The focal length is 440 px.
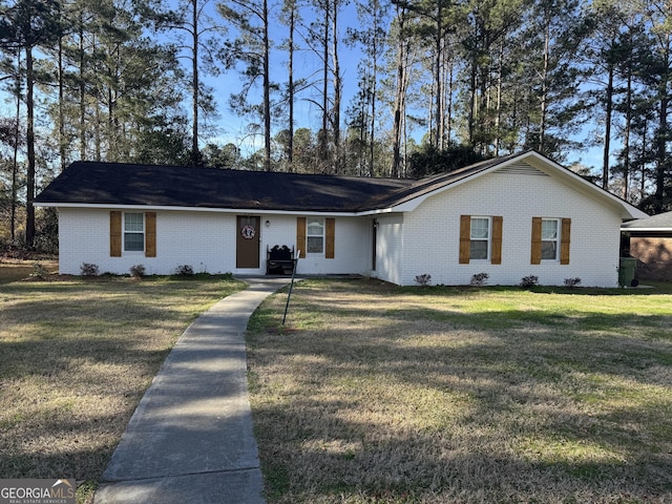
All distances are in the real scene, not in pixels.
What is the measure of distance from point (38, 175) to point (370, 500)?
34.3m

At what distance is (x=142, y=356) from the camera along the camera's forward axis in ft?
18.3

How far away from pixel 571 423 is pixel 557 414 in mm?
198

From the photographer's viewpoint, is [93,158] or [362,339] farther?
[93,158]

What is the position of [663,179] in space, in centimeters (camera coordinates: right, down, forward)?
(2078, -464, 2802)

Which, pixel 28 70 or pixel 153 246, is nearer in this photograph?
pixel 153 246

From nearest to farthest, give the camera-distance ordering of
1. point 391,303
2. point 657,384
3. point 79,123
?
point 657,384 → point 391,303 → point 79,123

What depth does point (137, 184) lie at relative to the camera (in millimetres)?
15516

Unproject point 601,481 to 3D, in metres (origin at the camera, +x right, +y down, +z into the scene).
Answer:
(1.78, 1.54, 2.96)

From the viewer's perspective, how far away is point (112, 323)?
7.34 meters

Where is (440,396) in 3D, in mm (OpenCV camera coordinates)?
(1045, 1444, 4410)

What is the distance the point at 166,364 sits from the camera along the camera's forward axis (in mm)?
5227

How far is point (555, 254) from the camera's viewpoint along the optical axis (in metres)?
14.4

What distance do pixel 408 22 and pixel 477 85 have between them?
5773mm

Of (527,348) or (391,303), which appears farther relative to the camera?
(391,303)

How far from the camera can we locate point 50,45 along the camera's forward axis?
23.8 metres

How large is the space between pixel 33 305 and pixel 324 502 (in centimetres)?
872

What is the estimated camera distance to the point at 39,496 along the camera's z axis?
274 centimetres

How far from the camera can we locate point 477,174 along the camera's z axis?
12.9 metres

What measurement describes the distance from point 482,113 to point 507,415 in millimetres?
25382

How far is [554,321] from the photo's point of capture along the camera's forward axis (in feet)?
27.6

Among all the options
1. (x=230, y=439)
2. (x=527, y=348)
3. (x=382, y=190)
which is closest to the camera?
(x=230, y=439)

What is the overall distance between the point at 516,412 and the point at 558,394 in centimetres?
79
